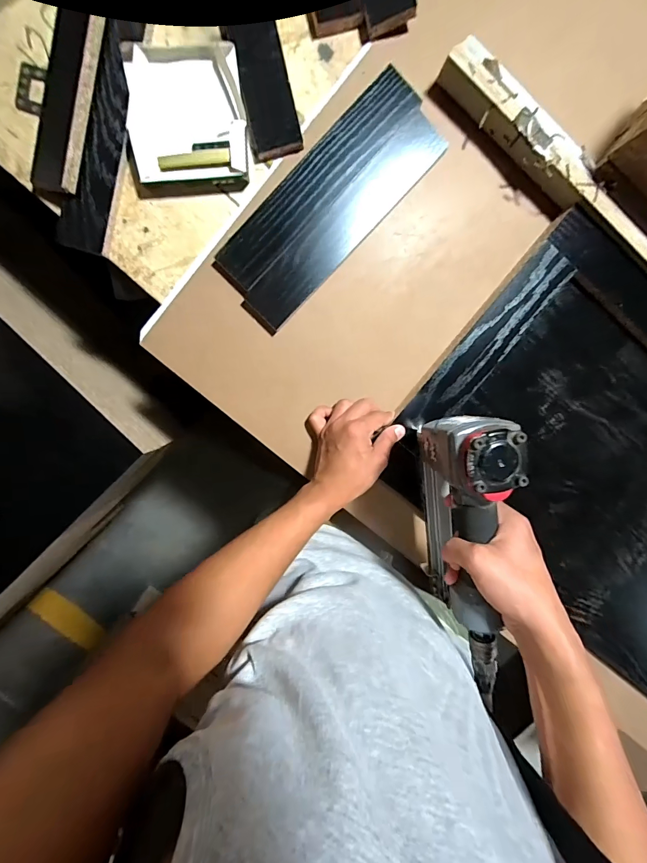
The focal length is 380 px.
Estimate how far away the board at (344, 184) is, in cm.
45.6
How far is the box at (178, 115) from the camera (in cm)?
43.0
